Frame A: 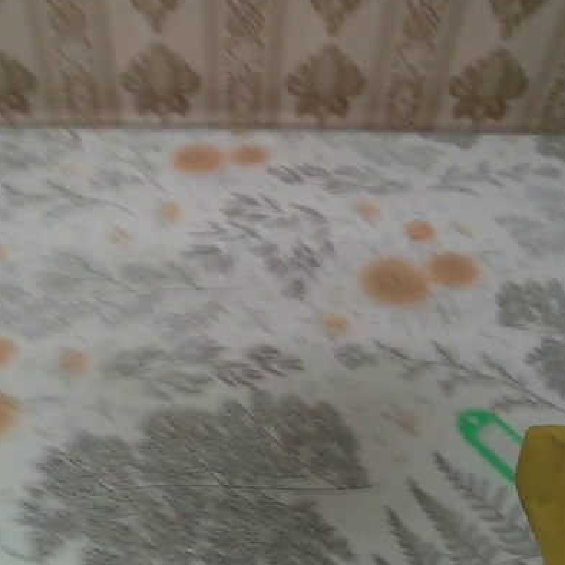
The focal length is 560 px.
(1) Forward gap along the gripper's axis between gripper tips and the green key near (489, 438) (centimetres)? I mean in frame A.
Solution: 13.4 cm in the pointing direction.
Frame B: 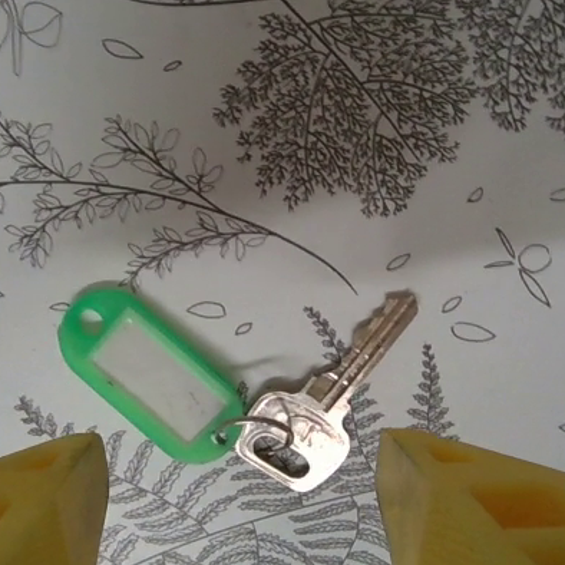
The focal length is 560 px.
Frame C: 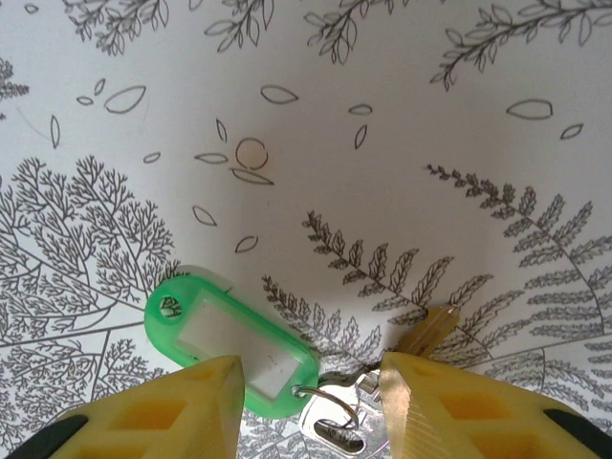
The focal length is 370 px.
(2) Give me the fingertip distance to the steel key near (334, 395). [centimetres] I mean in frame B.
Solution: 4.2 cm from the fingertips.
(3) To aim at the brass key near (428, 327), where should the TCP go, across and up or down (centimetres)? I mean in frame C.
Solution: You'd go 2.8 cm right and 1.2 cm up.
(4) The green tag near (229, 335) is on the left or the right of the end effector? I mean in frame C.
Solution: The green tag near (229, 335)? left.
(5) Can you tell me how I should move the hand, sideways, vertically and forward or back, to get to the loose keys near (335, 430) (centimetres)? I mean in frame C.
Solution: Should be 0.6 cm right, 2.2 cm down and 0.0 cm forward.
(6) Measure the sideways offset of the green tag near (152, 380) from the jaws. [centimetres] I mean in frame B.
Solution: Looks like 2.0 cm left.
